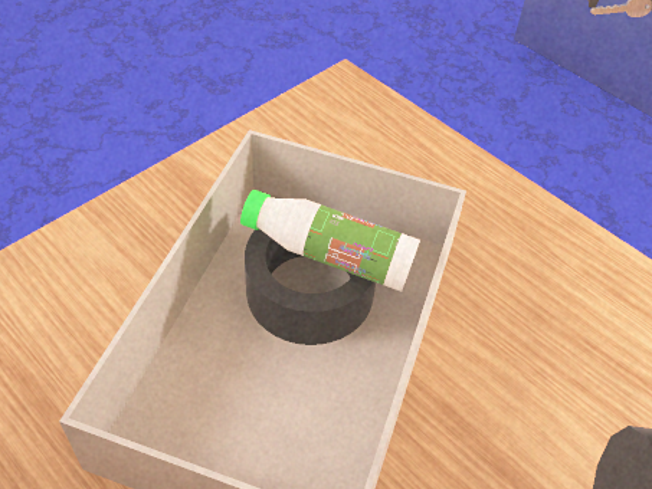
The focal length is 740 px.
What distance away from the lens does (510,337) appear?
2.042ft

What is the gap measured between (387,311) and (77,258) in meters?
0.276

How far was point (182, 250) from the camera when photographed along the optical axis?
582 mm

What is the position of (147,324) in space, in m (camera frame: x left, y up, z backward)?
(0.133, -0.060, -0.559)

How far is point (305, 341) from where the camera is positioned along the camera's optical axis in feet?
1.974

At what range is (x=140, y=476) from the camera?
19.84 inches

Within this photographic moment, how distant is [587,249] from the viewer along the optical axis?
0.688 meters

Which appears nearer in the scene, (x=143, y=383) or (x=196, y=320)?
(x=143, y=383)

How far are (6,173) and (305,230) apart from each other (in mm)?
1691

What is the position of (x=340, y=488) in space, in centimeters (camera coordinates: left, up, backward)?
(-1.0, -17.3, -53.2)

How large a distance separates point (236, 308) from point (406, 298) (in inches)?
5.73

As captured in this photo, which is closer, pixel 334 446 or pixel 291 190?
pixel 334 446

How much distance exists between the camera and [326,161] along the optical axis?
652 mm

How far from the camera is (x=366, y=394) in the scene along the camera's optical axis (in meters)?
0.579

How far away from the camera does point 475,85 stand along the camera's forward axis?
7.737 ft

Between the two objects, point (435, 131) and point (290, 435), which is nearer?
point (290, 435)

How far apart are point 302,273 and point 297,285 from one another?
0.53 inches

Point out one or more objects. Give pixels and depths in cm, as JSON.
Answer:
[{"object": "key", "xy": [631, 7], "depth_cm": 59.8}, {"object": "bottle", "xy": [333, 238], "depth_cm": 56.3}]
